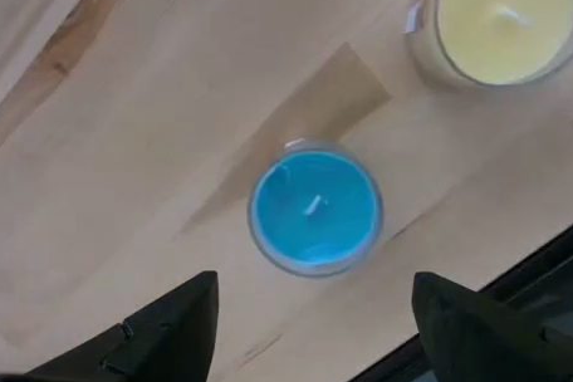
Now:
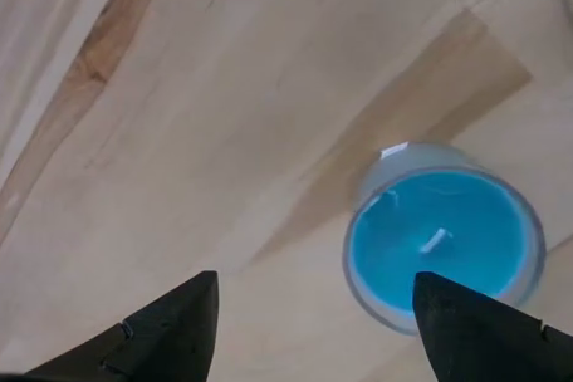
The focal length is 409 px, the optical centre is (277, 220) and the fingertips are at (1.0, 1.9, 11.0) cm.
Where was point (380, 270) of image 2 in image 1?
[278, 227]
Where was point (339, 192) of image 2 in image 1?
[251, 176]
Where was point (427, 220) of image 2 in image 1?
[309, 190]
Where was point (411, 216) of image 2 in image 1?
[298, 186]
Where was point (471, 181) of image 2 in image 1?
[338, 162]
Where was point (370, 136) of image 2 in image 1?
[277, 132]
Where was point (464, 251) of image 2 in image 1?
[334, 214]
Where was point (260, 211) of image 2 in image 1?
[186, 191]
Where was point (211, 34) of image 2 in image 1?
[159, 42]
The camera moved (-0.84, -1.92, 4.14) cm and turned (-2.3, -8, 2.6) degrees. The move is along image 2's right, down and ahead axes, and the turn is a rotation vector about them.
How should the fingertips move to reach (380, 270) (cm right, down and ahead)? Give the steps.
Same point in image 1: (278, 227)
Lens distortion: small
With the camera's turn undone = (278, 227) rotated by (2.3, 8, -2.6) degrees = (335, 209)
Disparity in y = 209 - 270 = -61 px
Pixels from centre = 209 - 220 = -11 px
Depth = (focal length * move down - pixels from centre * move ahead) / disparity = (409 * (-1.92) - (-11) * 4.14) / (-61) = (-785.28 - (-45.54)) / (-61) = -739.74 / (-61) = 12.1 cm
Right of the camera = (x - centre x) * depth / focal length = (380 - 277) * 12.1 / 409 = 3.0 cm
Down from the camera = (y - centre y) * depth / focal length = (270 - 220) * 12.1 / 409 = 1.5 cm
From the fingertips = (right, down, depth) - fingertips = (3.0, 1.5, 12.1) - (1.0, 1.9, 11.0) = (2.0, -0.4, 1.1) cm
Between the fingers? maybe
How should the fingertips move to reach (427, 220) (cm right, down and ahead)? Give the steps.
Same point in image 1: (309, 190)
Lens distortion: small
With the camera's turn undone = (309, 190) rotated by (2.3, 8, -2.6) degrees = (366, 170)
Disparity in x = 366 - 427 = -61 px
Pixels from centre = 366 - 277 = 89 px
Depth = (focal length * move right - pixels from centre * move ahead) / disparity = (409 * (-0.84) - 89 * 4.14) / (-61) = (-343.56 - 368.46) / (-61) = -712.02 / (-61) = 11.7 cm
Right of the camera = (x - centre x) * depth / focal length = (427 - 277) * 11.7 / 409 = 4.3 cm
Down from the camera = (y - centre y) * depth / focal length = (220 - 220) * 11.7 / 409 = 0.0 cm
From the fingertips = (right, down, depth) - fingertips = (4.3, 0.0, 11.7) - (1.0, 1.9, 11.0) = (3.3, -1.9, 0.7) cm
Between the fingers? maybe
